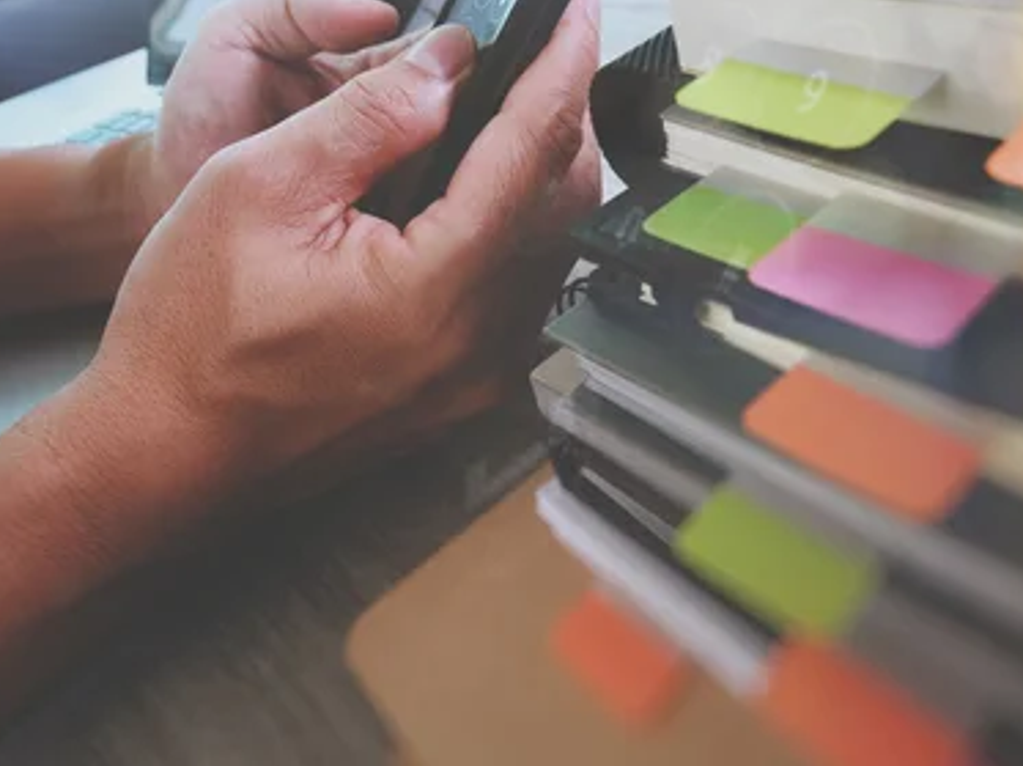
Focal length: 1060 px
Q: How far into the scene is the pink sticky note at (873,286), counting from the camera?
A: From the viewpoint of this photo, the pink sticky note at (873,286) is 5.6 inches away.
